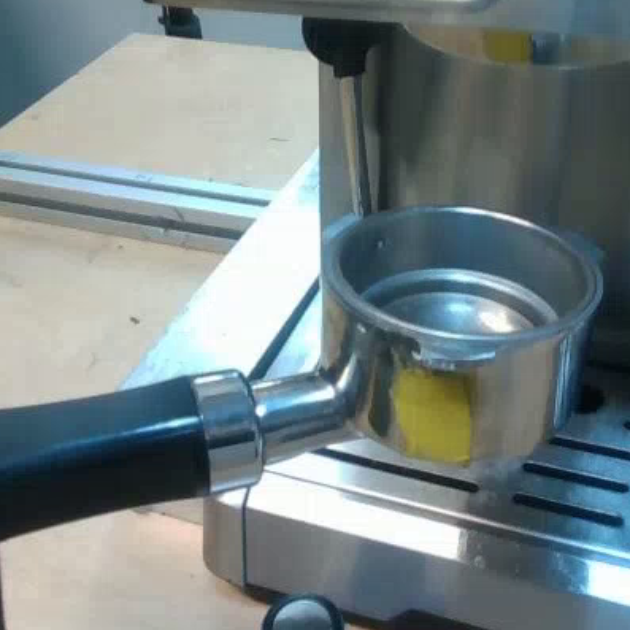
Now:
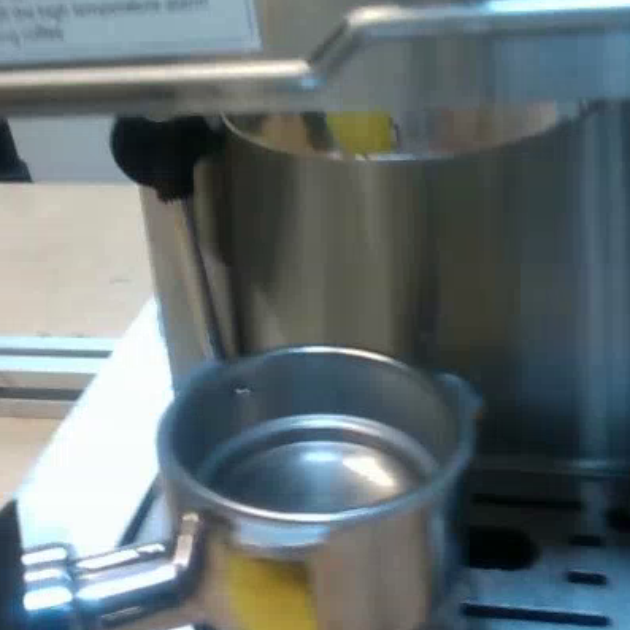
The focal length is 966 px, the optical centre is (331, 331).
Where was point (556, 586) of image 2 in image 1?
[614, 430]
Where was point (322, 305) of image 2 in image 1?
[456, 179]
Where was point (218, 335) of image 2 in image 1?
[367, 195]
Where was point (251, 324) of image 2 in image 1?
[395, 189]
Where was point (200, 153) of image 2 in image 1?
[373, 42]
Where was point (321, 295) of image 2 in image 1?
[456, 171]
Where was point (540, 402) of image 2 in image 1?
out of view
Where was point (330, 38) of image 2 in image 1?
out of view
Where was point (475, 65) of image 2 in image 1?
[594, 8]
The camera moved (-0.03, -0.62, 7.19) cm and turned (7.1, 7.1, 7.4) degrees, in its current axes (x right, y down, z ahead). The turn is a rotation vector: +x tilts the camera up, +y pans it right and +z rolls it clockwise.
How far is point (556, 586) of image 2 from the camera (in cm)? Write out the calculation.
Same point in image 1: (614, 430)
Lens distortion: small
Corrected for the turn = (614, 430) rotated by (-7.1, -7.1, -7.4) degrees = (510, 519)
Disparity in y = 519 - 586 = -67 px
Pixels from centre = 519 - 331 = 188 px
Depth = (focal length * move down - pixels from centre * move ahead) / disparity = (966 * (-0.62) - 188 * 7.19) / (-67) = (-598.92 - 1351.72) / (-67) = -1950.64 / (-67) = 29.1 cm
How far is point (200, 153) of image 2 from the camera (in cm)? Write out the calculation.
Same point in image 1: (373, 42)
Lens distortion: small
Corrected for the turn = (373, 42) rotated by (-7.1, -7.1, -7.4) degrees = (225, 172)
Disparity in x = 225 - 200 = 25 px
Pixels from centre = 225 - 331 = -106 px
Depth = (focal length * move right - pixels from centre * move ahead) / disparity = (966 * (-0.03) - (-106) * 7.19) / 25 = (-28.98 - (-762.14)) / 25 = 733.16 / 25 = 29.3 cm
